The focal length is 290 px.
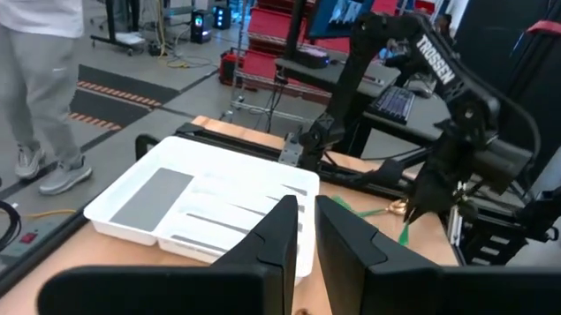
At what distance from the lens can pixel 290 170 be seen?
0.693 meters

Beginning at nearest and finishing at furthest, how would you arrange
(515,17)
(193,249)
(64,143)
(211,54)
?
(193,249), (64,143), (515,17), (211,54)

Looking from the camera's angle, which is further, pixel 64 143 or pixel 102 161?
pixel 102 161

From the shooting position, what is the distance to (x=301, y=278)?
45.2 centimetres

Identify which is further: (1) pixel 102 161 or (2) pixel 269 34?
(2) pixel 269 34

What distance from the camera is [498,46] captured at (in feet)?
10.512

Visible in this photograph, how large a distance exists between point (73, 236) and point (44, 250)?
0.046 meters

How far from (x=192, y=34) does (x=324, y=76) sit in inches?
183.58

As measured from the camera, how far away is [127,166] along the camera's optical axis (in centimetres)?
198.3

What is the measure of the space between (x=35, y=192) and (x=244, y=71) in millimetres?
1816

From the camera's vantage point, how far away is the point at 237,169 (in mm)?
683

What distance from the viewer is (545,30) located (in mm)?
528

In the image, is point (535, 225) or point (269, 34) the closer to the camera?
point (535, 225)

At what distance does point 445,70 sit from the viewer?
46.6 centimetres

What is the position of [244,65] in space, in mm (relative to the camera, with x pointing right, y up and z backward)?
(-339, 861, -2691)

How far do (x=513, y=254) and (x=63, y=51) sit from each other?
191.9 cm

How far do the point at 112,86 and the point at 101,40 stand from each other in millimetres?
1503

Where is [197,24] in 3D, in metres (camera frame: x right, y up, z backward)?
(-1.454, 2.336, -5.017)

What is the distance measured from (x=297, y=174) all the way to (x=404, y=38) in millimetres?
361

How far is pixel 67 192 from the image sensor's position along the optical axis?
1679 millimetres

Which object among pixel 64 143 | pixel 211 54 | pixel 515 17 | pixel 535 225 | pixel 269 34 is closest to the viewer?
pixel 535 225

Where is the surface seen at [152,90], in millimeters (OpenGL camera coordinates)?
(-1393, 730, -3115)

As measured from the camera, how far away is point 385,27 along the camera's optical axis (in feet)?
1.717
